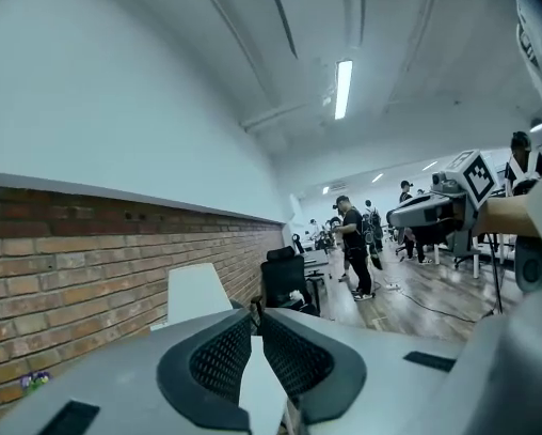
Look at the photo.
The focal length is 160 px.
[request] Need to know if the spot at pixel <298, 242> is further from the camera than the lamp shade located at <196, 293>. (yes/no)
[reply] yes
[request] What's the camera's distance to the spot at pixel <145, 104>? No need to be exact. Use a full sentence.
[reply] From the viewpoint of this photo, the spot at pixel <145, 104> is 59 cm away.
[request] What's the as-the-crow-flies distance from the lamp shade located at <196, 293> to the spot at pixel <157, 123>? No need to be exact. Use a full sentence.
[reply] The real-world distance between the lamp shade located at <196, 293> and the spot at pixel <157, 123> is approximately 85 cm.
[request] Answer this for the image: the spot at pixel <362, 122> closer to the camera than the spot at pixel <345, 299>? (yes/no)
[reply] no
[request] Depth ordering question: the spot at pixel <157, 123> in front of the spot at pixel <316, 268> relative to the camera? (yes/no)
[reply] yes
[request] Compute the depth of the spot at pixel <225, 106> in camera coordinates. No need to be exact. Use a full sentence.
[reply] The estimated depth of the spot at pixel <225, 106> from the camera is 169 cm.
